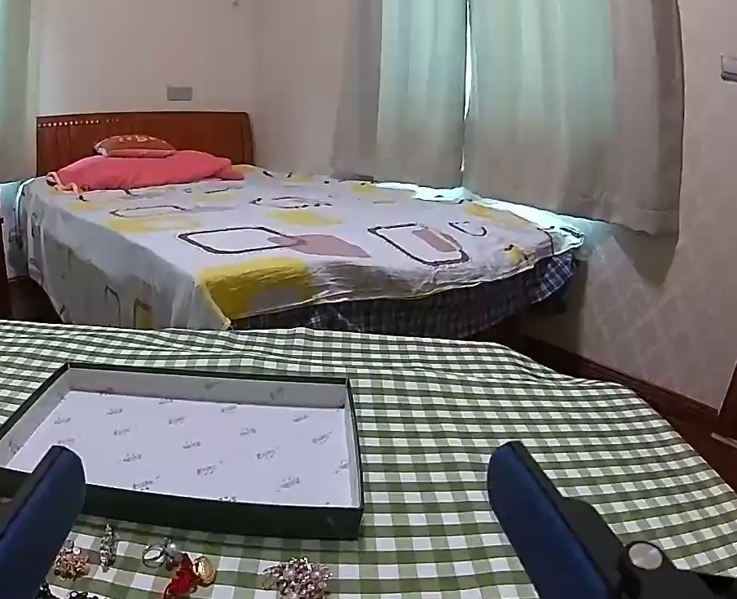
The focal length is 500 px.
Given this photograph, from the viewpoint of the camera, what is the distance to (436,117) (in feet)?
6.476

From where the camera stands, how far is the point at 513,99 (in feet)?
5.658

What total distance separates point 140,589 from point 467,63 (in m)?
2.083

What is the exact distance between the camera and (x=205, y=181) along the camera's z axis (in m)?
2.316

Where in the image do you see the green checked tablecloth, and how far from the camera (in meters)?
[460, 406], 0.569 meters

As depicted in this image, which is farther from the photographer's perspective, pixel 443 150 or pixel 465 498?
pixel 443 150

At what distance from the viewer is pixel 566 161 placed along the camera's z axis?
1.612 metres

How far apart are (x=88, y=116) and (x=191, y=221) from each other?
170.8 centimetres

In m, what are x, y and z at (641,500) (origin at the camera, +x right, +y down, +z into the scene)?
(0.274, 0.187, 0.406)

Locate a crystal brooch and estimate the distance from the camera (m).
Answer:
(301, 583), 0.291 m

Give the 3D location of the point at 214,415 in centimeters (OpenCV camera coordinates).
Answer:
(-15.9, 12.2, 49.4)

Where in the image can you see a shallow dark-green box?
[166,508]

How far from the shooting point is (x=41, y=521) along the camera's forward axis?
0.077 m

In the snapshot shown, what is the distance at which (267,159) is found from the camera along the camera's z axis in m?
2.985

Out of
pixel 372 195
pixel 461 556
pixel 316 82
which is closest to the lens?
pixel 461 556

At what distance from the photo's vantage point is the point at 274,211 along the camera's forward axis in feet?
4.638

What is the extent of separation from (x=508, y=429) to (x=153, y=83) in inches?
111.40

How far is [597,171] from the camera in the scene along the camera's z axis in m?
1.600

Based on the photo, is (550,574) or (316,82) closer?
(550,574)

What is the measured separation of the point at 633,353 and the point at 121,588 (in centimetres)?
178.7
